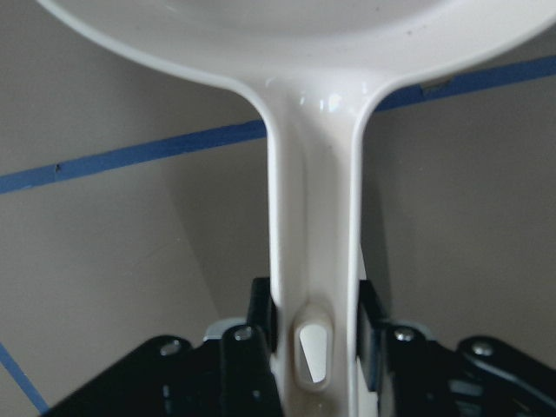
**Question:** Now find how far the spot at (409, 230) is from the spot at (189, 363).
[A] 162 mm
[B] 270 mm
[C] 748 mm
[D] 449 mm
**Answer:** [A]

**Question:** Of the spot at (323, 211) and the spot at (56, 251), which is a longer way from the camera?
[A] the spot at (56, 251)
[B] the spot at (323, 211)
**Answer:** [A]

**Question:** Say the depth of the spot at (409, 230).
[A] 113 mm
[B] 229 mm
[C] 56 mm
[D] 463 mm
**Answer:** [B]

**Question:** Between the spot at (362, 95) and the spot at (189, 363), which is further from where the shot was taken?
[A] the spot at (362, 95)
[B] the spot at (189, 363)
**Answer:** [A]

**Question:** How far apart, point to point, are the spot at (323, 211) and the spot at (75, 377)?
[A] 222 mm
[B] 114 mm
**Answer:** [A]

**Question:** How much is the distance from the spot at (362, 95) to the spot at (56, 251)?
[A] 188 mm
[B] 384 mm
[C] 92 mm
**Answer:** [A]

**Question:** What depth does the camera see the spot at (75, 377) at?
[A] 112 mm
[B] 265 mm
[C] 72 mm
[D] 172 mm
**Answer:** [B]

